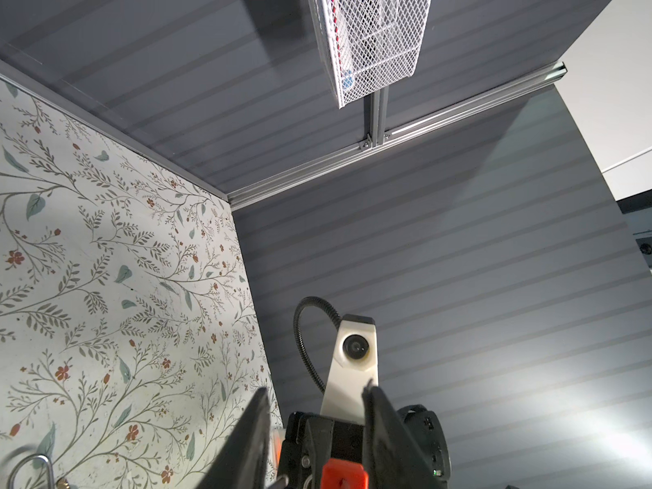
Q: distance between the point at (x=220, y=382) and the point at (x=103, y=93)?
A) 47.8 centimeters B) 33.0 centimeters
A)
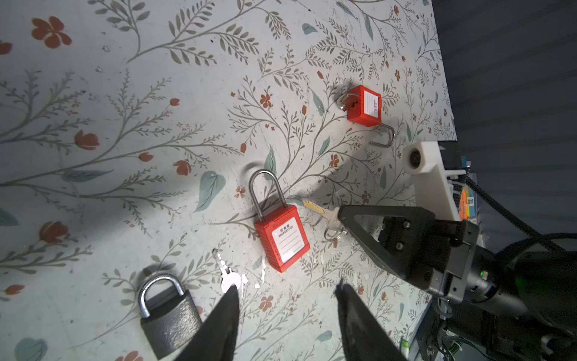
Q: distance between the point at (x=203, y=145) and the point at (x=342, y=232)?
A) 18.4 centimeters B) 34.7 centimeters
A)
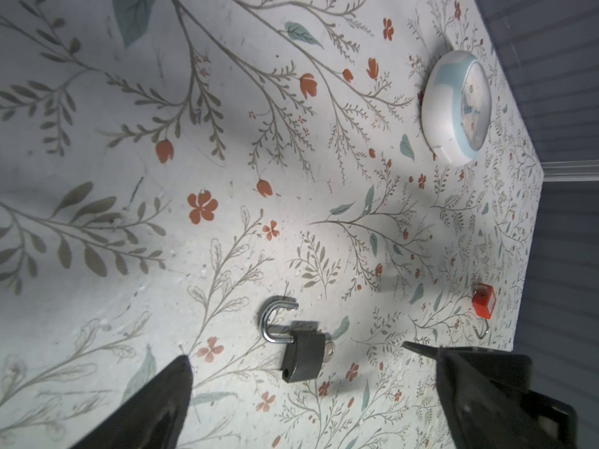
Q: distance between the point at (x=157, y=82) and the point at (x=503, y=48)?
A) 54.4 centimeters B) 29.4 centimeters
A)
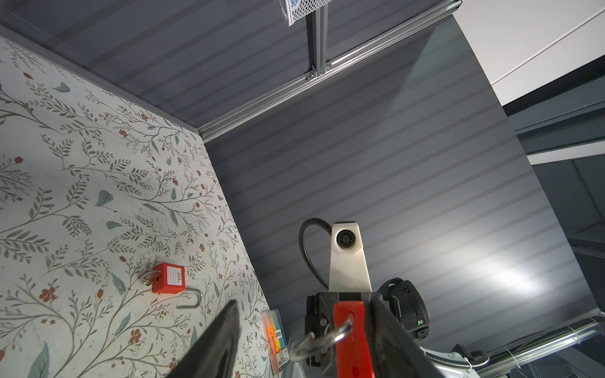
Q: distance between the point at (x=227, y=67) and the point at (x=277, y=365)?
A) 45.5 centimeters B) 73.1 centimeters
B)
